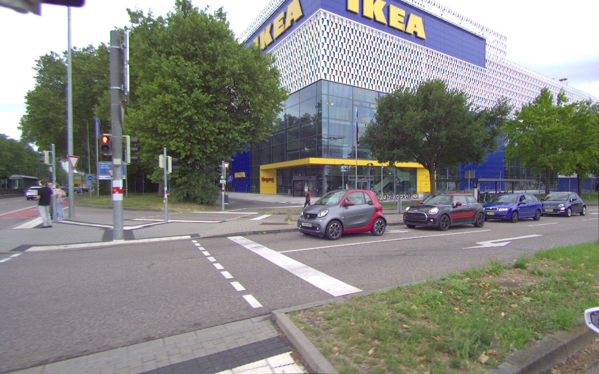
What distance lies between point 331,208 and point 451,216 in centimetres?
577

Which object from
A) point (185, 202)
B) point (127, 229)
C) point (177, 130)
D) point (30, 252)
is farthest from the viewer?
point (185, 202)

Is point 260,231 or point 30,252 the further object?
point 260,231

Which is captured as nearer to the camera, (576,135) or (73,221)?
(73,221)

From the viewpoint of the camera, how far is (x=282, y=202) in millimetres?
31793

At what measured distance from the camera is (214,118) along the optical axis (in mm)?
24975

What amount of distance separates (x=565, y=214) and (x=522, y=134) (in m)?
24.8

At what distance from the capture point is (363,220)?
989 centimetres

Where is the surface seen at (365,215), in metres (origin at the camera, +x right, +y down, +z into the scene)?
(2.08, 0.83, 10.02)

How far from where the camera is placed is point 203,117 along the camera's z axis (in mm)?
23380

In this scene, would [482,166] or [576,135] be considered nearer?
[576,135]

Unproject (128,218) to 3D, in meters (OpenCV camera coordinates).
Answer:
(-9.02, 1.44, 15.99)

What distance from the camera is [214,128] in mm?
23654

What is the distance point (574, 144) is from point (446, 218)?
4523 centimetres

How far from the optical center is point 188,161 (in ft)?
84.8

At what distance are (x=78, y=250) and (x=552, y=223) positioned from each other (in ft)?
58.3

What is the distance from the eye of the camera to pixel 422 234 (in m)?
10.1

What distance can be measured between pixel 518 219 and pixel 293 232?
1272cm

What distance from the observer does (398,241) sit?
29.1 feet

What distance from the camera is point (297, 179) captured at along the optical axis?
5054cm

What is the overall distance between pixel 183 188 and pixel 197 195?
51.4 inches

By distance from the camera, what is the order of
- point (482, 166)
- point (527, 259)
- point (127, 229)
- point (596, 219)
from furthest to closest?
point (482, 166) > point (596, 219) > point (127, 229) > point (527, 259)

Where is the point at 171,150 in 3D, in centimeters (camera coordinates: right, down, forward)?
(-1096, -312, 2579)
